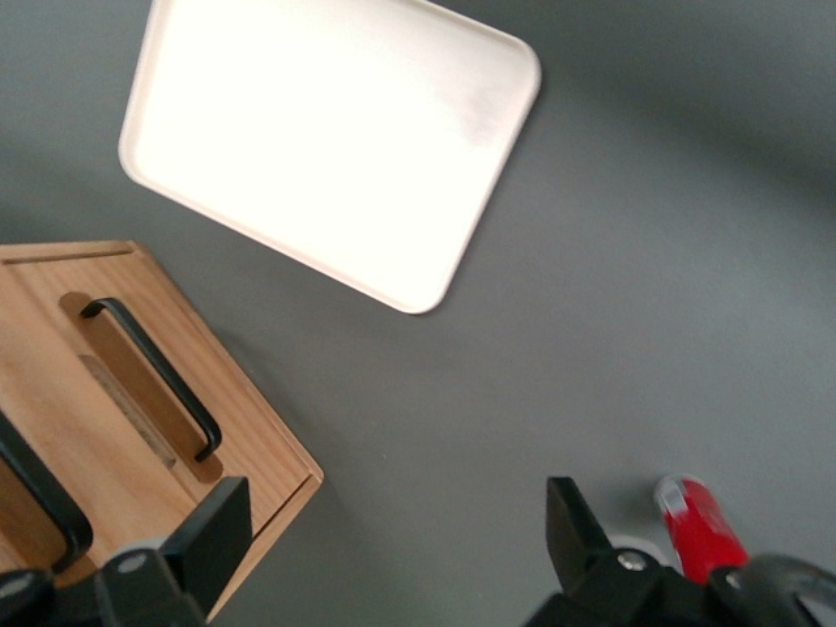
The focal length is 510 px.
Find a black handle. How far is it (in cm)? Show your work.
Location: (42, 483)
Endpoints: (18, 431), (76, 558)
Size in the image = √((76 - 18)² + (558 - 431)²) = 140 px
Actual size ≈ 8.4 cm
Distance from the camera = focal length × actual size / size in the image = 510 × 8.4 / 140 = 30.6 cm
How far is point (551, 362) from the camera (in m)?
0.495
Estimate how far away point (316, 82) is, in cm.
49.0
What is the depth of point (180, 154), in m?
0.533
